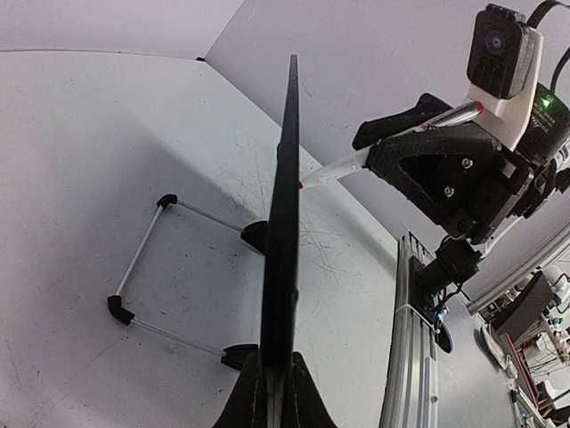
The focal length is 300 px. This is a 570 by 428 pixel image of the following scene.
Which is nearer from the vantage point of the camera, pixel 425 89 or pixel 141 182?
pixel 141 182

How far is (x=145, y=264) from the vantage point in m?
0.26

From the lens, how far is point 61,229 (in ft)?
0.71

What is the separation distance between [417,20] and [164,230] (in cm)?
71.3

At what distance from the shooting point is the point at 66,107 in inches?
12.28

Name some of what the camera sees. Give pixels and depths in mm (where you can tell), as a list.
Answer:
- marker (356,162): 151 mm
- wire stand (140,251)

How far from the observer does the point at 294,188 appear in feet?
0.26

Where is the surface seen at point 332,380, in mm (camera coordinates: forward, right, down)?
(294, 61, 189)

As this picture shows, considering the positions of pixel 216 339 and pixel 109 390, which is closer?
pixel 109 390

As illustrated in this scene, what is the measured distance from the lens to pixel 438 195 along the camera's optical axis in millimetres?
174

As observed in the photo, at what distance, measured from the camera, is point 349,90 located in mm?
696

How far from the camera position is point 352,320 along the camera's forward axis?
0.39 m

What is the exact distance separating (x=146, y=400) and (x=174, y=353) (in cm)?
4.8

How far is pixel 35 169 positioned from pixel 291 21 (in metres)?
0.70

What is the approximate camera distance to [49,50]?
1.239 ft

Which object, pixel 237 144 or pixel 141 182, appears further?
pixel 237 144

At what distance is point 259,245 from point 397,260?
41.7cm

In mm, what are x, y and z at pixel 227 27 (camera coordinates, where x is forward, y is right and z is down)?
(752, -142, -516)
